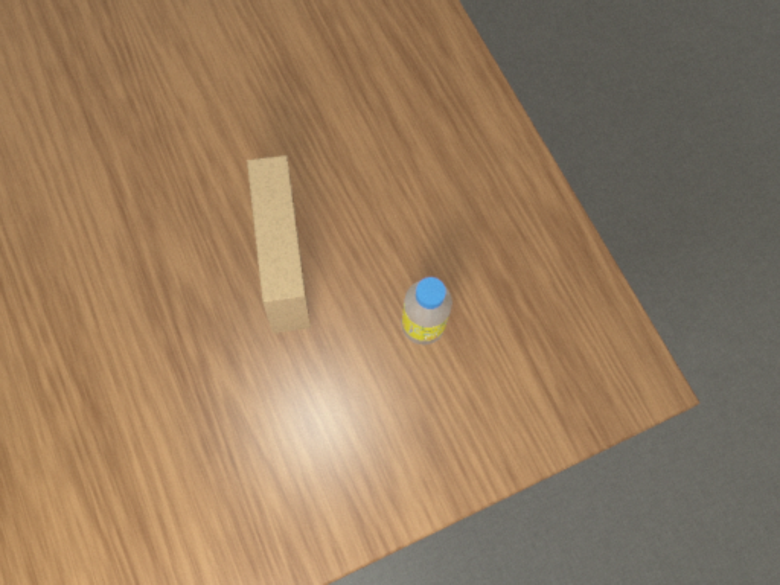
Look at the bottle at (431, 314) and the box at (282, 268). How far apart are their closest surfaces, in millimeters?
102 mm
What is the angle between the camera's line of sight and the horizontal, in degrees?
69 deg
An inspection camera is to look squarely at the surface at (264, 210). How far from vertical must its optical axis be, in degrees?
0 deg
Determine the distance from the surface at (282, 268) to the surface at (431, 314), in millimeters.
160 mm
